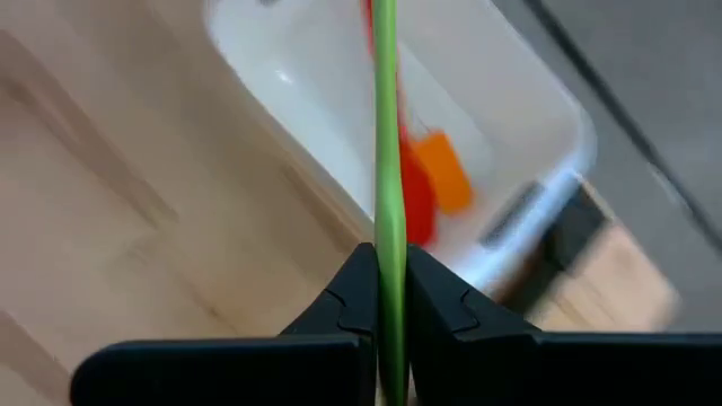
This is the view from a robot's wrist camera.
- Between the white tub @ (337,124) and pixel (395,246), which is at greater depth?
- The white tub @ (337,124) lies farther out.
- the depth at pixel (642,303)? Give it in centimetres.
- Pixel (642,303) sits about 31.2 centimetres away.
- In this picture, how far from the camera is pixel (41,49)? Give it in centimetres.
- Depth: 22.1 centimetres.
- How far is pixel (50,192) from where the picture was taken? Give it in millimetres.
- Roughly 214 millimetres from the viewpoint.
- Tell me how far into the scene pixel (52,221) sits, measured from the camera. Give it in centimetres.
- It's roughly 21.3 centimetres from the lens.
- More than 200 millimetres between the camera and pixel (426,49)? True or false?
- True
